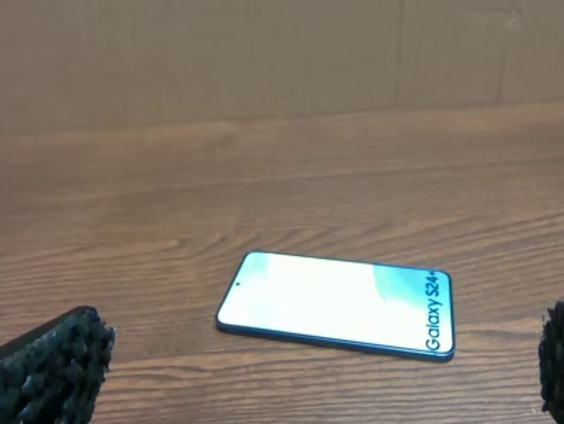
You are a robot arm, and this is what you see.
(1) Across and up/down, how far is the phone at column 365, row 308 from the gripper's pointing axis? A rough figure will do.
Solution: Right: 1 inch / down: 6 inches
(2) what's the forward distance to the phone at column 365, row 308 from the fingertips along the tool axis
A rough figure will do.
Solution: Roughly 7 inches
